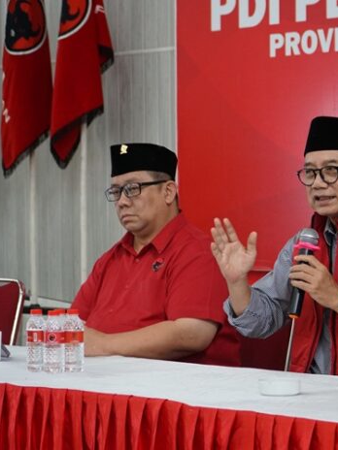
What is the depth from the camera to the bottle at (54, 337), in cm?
380.0
